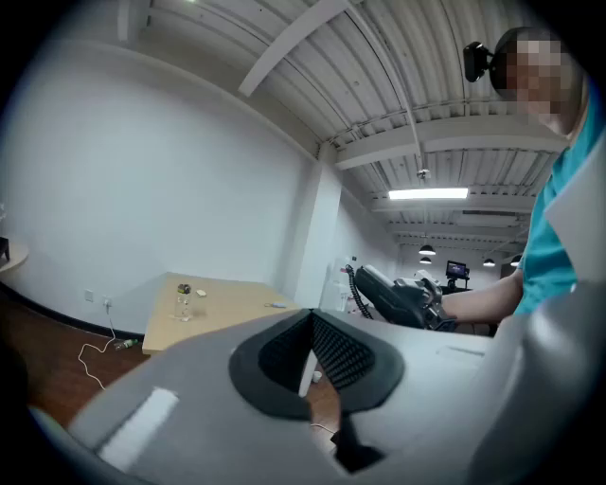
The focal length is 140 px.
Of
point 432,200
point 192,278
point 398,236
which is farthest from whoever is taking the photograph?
point 398,236

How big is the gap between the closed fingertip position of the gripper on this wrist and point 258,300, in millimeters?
972

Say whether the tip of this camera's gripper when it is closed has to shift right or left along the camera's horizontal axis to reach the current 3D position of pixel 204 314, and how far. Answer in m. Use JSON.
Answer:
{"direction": "left", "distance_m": 0.484}

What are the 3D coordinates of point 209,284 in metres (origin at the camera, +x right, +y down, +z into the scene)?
(-0.720, 0.324, 0.964)

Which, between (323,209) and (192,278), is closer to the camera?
(192,278)

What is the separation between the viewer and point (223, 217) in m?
1.157

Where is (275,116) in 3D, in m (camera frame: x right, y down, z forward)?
(-0.313, -1.389, 1.266)

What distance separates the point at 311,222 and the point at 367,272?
53.20 inches

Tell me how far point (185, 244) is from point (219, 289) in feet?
1.523

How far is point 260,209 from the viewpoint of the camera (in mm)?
1395

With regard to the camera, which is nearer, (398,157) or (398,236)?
(398,157)

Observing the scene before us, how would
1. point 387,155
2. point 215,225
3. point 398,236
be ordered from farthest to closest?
point 398,236
point 387,155
point 215,225

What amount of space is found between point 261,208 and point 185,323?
3.862 feet

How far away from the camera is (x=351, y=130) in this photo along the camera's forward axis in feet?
4.673

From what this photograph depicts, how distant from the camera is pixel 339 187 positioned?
1.920 metres

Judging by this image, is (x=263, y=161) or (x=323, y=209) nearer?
(x=263, y=161)

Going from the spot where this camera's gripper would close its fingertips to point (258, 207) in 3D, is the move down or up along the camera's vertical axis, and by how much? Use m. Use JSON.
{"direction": "up", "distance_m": 0.400}

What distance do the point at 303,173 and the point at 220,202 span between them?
1090 millimetres

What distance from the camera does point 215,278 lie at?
3.735ft

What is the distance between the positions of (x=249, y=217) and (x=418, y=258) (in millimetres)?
5049

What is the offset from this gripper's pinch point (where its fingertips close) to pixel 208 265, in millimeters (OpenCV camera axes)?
(-824, 147, 988)

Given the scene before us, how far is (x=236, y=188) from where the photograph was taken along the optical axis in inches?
47.34

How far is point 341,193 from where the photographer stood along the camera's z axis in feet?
7.647

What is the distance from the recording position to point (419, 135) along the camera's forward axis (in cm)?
100.9

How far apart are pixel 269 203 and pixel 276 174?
0.341 meters

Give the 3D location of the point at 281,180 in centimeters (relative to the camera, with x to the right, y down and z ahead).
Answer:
(-24.5, -70.1, 152.8)

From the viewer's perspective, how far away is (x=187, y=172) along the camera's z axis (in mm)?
895
